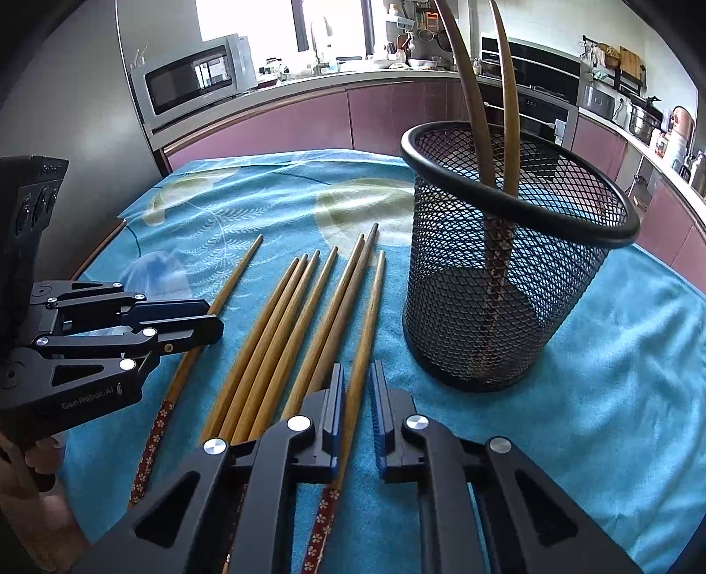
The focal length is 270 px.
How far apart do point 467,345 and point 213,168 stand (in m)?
0.436

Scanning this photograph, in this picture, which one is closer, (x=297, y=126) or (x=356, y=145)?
(x=297, y=126)

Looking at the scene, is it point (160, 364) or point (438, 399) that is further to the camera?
point (160, 364)

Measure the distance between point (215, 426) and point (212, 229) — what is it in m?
0.190

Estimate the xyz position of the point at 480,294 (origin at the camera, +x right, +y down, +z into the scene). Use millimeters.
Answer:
(39, -4, 79)

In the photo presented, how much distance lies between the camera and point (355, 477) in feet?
0.325

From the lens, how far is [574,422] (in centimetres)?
9.6

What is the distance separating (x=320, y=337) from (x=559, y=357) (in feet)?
0.450

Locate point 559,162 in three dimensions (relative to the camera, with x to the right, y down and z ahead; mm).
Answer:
(93, -66, 84)

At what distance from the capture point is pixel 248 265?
19.1 centimetres

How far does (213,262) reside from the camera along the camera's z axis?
0.195 meters

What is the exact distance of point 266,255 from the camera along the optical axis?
19.5 cm

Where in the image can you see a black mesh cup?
[508, 282]

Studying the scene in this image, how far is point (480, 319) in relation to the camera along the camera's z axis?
85mm

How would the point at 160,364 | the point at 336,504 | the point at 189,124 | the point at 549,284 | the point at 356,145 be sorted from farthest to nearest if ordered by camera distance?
the point at 356,145 → the point at 189,124 → the point at 160,364 → the point at 336,504 → the point at 549,284

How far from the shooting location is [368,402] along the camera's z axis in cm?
12.2

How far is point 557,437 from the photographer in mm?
93
